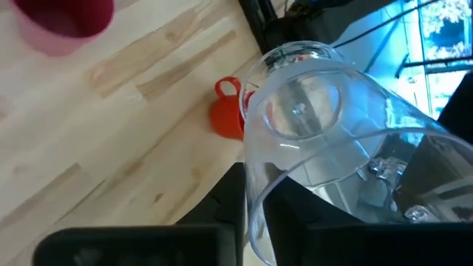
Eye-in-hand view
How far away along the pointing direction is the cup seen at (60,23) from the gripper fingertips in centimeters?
22.7
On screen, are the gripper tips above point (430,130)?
no
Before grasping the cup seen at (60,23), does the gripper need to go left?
yes
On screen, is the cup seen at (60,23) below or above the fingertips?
above
